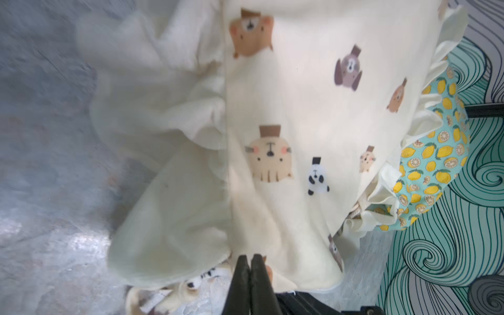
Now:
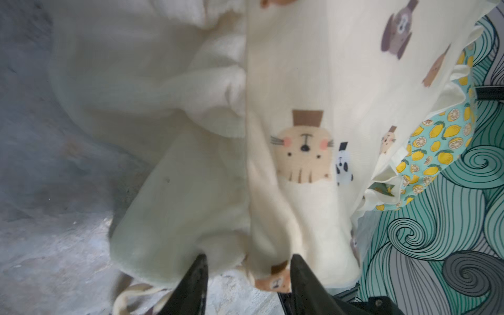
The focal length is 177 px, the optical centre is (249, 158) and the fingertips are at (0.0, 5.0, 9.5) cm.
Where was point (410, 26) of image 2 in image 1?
[359, 66]
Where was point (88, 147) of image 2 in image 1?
[123, 179]
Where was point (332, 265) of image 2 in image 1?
[311, 262]
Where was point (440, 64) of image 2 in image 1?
[402, 94]
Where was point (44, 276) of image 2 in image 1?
[85, 279]
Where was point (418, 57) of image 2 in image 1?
[373, 89]
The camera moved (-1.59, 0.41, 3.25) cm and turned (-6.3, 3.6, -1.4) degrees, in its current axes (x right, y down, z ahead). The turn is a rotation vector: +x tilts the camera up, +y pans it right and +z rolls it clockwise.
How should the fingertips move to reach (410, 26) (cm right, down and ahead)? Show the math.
Match in image 1: (359, 66)
Lens distortion: small
Corrected for the turn = (359, 66) rotated by (6.3, -3.6, 1.4) degrees = (353, 47)
Parallax in x = 353 - 410 = -57 px
Pixels from centre = 353 - 249 = 104 px
Depth = (focal length × move right - pixels from centre × move ahead) / parallax = (177 × (-1.59) - 104 × 3.25) / (-57) = (-281.43 - 338) / (-57) = -619.43 / (-57) = 10.9 cm
Right of the camera ≈ 10.0 cm
Down from the camera ≈ -7.7 cm
From the fingertips = (right, down, depth) - fingertips = (10.0, -7.7, 10.9) - (0.0, 5.0, 9.5) = (10.0, -12.7, 1.4) cm
Between the fingers? no
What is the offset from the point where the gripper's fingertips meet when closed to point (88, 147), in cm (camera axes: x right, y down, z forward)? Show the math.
Match in image 1: (123, 179)
Lens distortion: small
Corrected for the turn = (123, 179) rotated by (6.3, -3.6, 1.4) degrees = (106, 157)
Parallax in x = 106 - 88 = 18 px
Pixels from centre = 106 - 249 = -143 px
Depth = (focal length × move right - pixels from centre × move ahead) / parallax = (177 × (-1.59) - (-143) × 3.25) / 18 = (-281.43 - (-464.75)) / 18 = 183.32 / 18 = 10.2 cm
Right of the camera = (x - centre x) × depth / focal length = (88 - 249) × 10.2 / 177 = -9.3 cm
Down from the camera = (y - centre y) × depth / focal length = (147 - 158) × 10.2 / 177 = -0.6 cm
From the fingertips = (right, down, depth) - fingertips = (-9.3, -0.6, 10.2) - (0.0, 5.0, 9.5) = (-9.3, -5.6, 0.7) cm
Between the fingers? no
